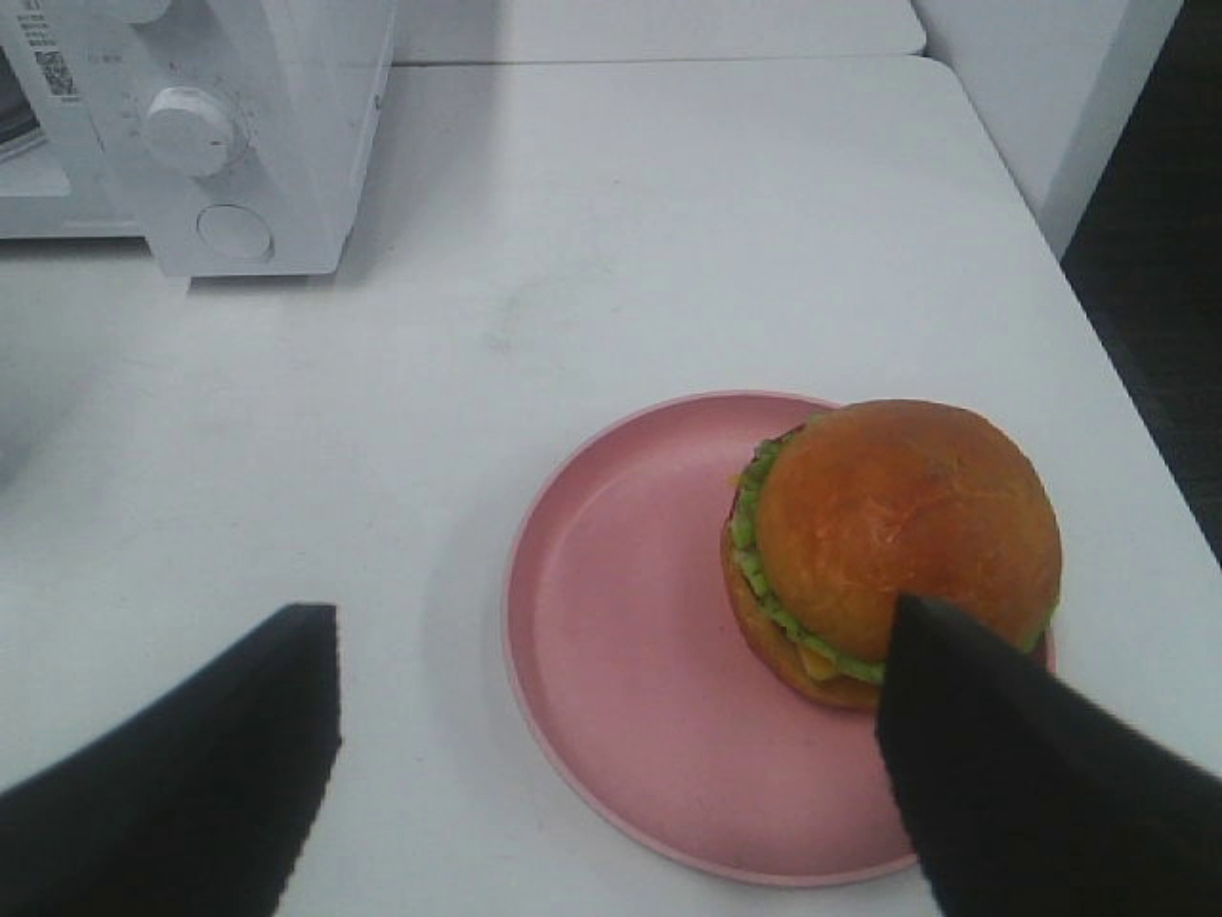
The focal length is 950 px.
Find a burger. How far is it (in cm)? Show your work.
Location: (894, 539)
Edges: (733, 605), (1043, 487)
Span in pixels = sqrt((1043 - 733)**2 + (605 - 487)**2) = 332 px
Actual span ~ 11.7 cm
Depth = focal length * actual span / span in pixels = 950 * 11.7 / 332 = 33.5 cm
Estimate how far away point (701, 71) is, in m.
0.67
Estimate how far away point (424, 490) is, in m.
0.44
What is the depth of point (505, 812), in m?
0.35
